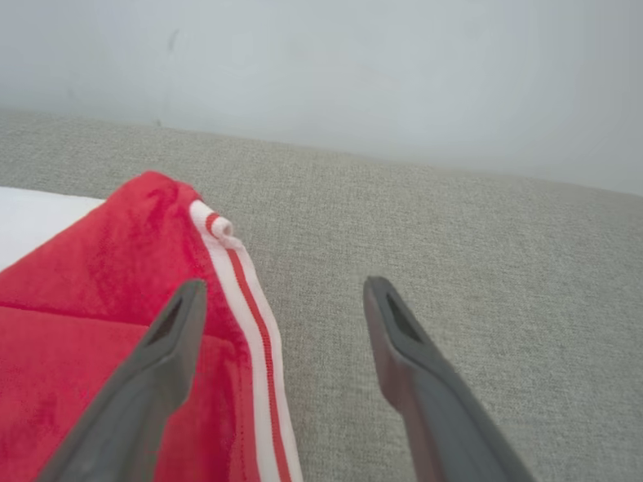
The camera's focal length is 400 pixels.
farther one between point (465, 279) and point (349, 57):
Point (349, 57).
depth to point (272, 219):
23.4 cm.
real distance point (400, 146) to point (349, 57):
10.5 cm.
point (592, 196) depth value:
30.0 cm.
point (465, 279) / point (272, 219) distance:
11.1 cm.
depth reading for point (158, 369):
7.7 cm.
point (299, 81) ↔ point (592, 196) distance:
26.7 cm.
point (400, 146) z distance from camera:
44.1 cm.
